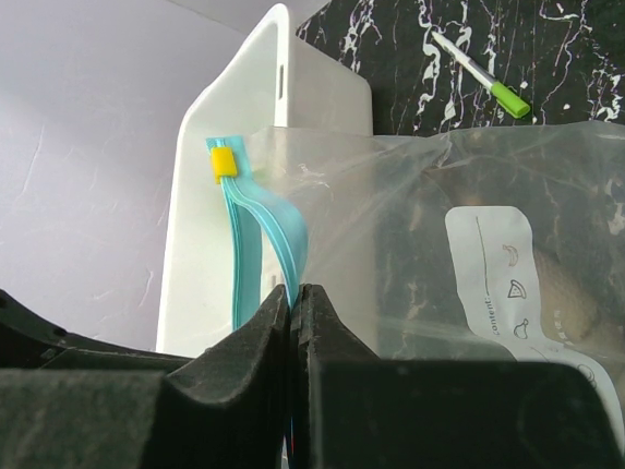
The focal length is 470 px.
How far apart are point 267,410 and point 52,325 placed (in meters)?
0.19

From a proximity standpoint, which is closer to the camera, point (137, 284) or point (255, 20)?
point (137, 284)

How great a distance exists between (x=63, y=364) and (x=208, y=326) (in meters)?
0.44

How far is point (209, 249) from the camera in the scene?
0.69 metres

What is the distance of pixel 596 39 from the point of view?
34.9 centimetres

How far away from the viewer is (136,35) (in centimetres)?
75.3

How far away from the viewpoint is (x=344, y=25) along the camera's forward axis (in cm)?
65.7

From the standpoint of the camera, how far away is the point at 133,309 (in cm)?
71.5

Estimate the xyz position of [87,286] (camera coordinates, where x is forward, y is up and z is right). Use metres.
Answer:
(0.683, -0.075, -0.323)

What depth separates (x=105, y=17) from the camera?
0.73 m

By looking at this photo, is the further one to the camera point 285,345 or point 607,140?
point 607,140

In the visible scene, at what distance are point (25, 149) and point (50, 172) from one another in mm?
42

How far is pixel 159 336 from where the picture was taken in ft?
2.04

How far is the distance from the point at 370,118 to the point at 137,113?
393 mm

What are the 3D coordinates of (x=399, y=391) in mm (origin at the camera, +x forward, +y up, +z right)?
(33, -11, 6)

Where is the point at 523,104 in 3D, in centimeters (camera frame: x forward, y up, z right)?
(38.3, 10.6, 17.2)

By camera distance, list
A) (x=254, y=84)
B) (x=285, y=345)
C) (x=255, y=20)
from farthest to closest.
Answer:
(x=255, y=20), (x=254, y=84), (x=285, y=345)

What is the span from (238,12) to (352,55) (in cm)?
28.7

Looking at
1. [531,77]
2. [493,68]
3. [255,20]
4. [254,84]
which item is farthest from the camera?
[255,20]

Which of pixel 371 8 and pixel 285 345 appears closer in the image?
pixel 285 345

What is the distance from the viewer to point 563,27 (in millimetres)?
374

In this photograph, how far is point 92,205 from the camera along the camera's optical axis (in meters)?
0.69

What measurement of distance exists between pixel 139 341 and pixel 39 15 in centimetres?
49.3
